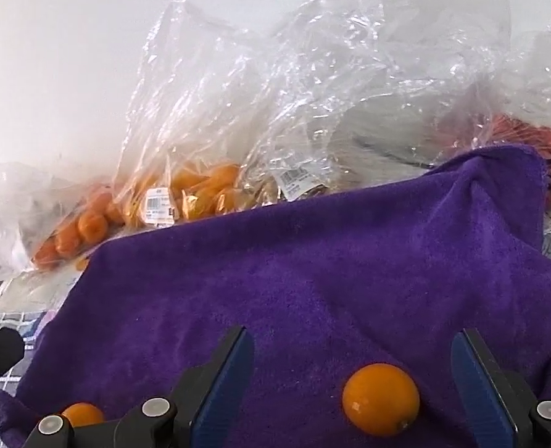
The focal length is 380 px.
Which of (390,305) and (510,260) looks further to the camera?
(390,305)

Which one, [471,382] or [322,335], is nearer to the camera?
[471,382]

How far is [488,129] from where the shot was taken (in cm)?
25.4

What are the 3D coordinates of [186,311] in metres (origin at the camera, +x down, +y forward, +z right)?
(0.063, 0.270, -0.067)

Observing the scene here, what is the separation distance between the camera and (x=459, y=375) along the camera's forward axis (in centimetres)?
9.1

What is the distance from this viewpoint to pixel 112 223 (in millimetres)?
448

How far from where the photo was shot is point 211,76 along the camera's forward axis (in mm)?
353

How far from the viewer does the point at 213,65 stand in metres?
0.347

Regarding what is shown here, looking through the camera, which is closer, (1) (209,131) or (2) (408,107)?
(2) (408,107)

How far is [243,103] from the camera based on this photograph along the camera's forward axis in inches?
14.08

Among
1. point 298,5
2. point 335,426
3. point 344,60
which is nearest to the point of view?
point 335,426

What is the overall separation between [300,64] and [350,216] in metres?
0.132

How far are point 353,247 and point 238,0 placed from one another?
28.9cm

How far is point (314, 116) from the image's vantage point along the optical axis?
0.292 metres

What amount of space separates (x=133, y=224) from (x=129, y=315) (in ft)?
0.527

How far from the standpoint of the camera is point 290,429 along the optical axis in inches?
6.68

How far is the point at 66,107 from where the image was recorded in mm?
460

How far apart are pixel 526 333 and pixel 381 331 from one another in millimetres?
81

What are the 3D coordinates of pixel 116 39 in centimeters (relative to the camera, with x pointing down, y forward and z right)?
(-22.2, 40.0, -20.5)

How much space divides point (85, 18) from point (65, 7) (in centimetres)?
4.0

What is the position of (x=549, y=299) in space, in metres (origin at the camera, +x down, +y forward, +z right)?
(0.034, 0.134, 0.120)

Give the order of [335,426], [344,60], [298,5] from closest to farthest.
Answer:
1. [335,426]
2. [344,60]
3. [298,5]

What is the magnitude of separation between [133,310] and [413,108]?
10.52 inches
